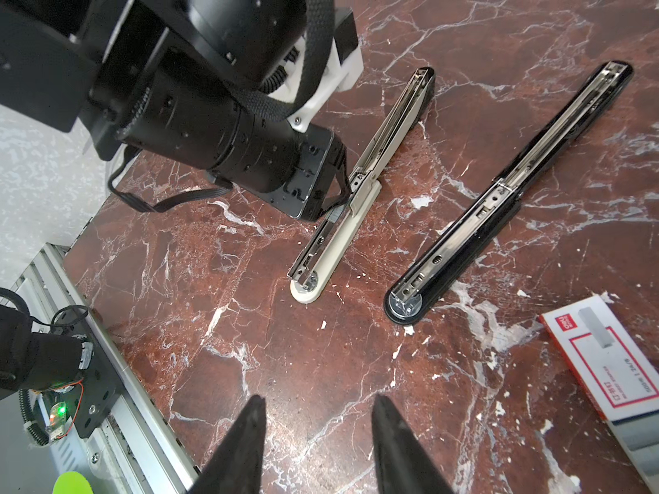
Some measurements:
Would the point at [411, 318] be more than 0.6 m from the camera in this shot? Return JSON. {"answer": false}
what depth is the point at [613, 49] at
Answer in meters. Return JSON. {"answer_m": 0.294}
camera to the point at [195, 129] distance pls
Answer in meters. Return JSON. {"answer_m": 0.145}
